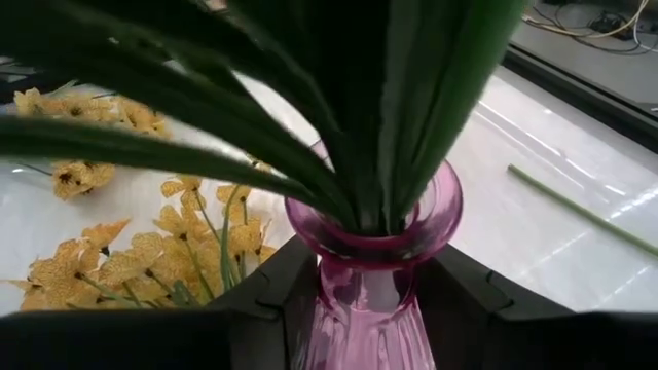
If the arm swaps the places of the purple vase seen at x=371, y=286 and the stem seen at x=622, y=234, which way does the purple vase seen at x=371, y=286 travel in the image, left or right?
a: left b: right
b
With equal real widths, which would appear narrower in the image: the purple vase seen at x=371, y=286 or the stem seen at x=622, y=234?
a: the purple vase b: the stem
b
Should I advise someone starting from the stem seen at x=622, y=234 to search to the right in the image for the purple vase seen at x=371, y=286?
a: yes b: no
b
